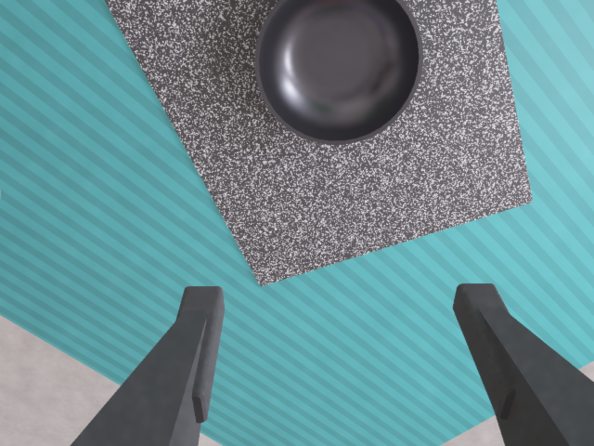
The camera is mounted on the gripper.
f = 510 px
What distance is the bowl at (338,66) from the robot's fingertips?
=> 0.29 m
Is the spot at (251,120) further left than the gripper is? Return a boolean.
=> True
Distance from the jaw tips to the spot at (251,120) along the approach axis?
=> 0.29 m
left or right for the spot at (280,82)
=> Left
